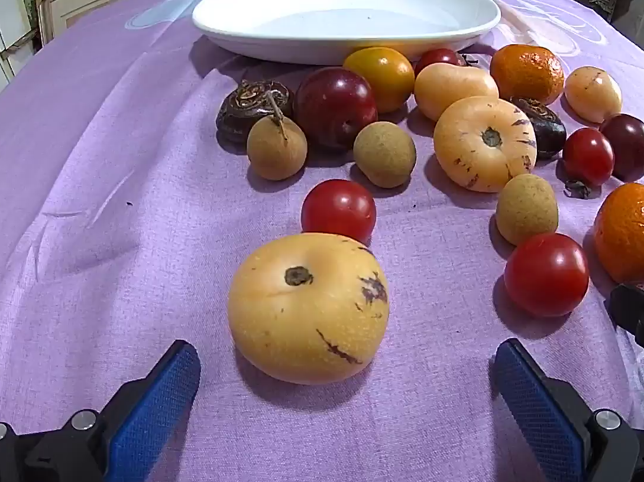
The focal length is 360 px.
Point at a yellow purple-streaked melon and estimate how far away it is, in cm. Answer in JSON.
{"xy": [308, 308], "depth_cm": 8.5}
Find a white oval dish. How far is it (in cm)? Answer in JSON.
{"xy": [346, 15], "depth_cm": 28.4}
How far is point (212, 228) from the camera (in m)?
0.144
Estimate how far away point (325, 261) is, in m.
0.093
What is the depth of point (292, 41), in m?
0.180
